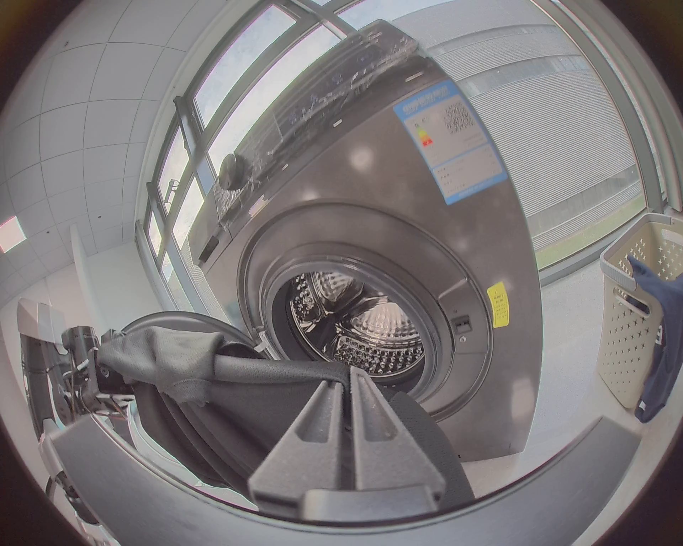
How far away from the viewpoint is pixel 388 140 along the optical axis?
152 millimetres

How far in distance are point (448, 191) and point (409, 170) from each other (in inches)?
1.62

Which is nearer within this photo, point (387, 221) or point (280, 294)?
point (387, 221)

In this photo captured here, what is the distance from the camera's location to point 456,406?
9.28 inches

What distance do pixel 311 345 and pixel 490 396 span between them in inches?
15.13

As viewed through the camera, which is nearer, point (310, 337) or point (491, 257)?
point (491, 257)

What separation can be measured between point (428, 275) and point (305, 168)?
18.6 centimetres

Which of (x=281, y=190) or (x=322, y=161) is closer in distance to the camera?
(x=322, y=161)

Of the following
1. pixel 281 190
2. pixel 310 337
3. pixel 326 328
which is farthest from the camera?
pixel 326 328

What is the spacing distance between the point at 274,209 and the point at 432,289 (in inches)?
8.89

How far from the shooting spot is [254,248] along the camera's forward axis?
292 mm

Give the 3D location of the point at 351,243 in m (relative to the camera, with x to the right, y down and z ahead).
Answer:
(0.012, -0.036, 0.220)

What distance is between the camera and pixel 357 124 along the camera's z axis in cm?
15.6

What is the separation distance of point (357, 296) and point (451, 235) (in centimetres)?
44.1

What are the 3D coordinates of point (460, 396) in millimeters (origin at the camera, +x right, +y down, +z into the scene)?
(191, 199, 232)

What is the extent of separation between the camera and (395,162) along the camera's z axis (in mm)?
158

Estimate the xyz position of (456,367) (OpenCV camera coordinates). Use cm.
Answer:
(16.1, 13.3, 21.8)

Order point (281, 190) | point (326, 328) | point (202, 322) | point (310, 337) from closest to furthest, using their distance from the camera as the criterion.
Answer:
point (281, 190) < point (202, 322) < point (310, 337) < point (326, 328)

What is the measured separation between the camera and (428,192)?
0.515ft

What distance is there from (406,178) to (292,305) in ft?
1.148

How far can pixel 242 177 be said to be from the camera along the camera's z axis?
232 mm

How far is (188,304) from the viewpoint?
2203 millimetres

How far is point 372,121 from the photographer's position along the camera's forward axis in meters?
0.150
